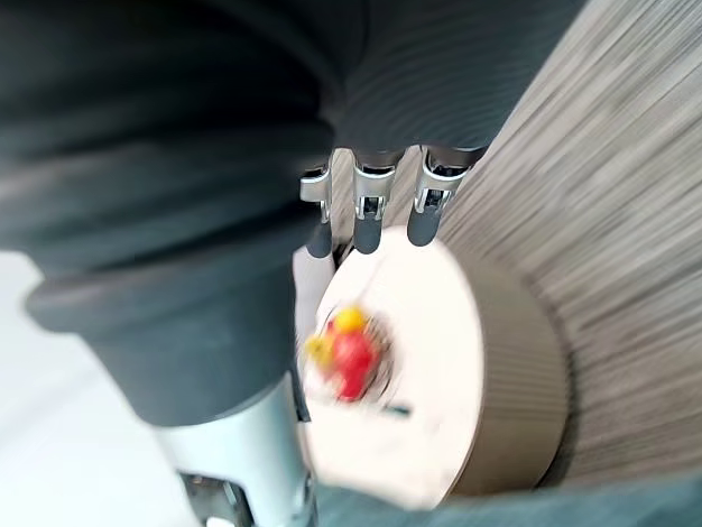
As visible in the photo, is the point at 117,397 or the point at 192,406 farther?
the point at 117,397

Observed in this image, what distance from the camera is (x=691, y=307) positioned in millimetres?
502

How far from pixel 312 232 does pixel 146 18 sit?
0.040m

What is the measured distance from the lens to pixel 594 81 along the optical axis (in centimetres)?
71.7

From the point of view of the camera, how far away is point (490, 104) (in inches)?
3.28

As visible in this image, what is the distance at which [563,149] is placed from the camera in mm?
742

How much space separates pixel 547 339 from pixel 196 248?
679 millimetres

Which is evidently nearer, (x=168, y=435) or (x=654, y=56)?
(x=168, y=435)

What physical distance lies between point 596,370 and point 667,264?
0.204 m

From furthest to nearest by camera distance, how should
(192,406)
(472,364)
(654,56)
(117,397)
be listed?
(117,397)
(654,56)
(472,364)
(192,406)

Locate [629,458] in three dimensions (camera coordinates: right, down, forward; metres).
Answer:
(0.430, 0.301, 0.519)

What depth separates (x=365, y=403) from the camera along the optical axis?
68.6 cm

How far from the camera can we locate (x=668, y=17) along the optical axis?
2.018 ft

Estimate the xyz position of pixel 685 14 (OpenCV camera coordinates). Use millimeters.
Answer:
(580, -433, 592)

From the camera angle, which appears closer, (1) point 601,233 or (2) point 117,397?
(1) point 601,233

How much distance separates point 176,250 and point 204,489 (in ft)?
0.165

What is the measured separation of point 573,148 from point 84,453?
121.4cm

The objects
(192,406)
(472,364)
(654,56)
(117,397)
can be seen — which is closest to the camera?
(192,406)

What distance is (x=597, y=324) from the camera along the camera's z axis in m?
0.604

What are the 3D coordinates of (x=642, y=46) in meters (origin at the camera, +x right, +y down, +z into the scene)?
(0.542, -0.404, 0.650)

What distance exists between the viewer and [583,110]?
72.3 centimetres

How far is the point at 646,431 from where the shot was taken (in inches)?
20.06

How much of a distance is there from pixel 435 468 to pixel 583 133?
699 millimetres
